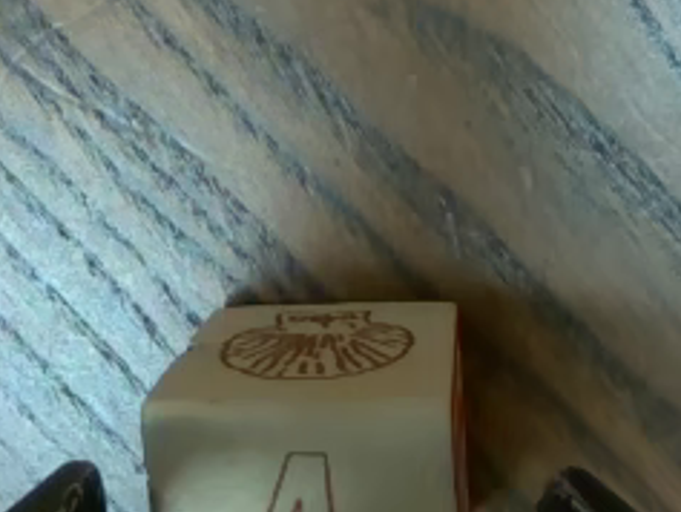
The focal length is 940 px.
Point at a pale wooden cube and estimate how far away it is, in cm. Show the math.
Location: (303, 424)
Opposite edges: (150, 487), (464, 487)
Size in the image = 464 - 150 = 314 px
True size ≈ 3.0 cm
Depth = focal length × true size / size in the image = 940 × 3.0 / 314 = 9.0 cm
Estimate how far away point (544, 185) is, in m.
0.109
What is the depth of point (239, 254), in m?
0.117
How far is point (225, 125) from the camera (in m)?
0.114
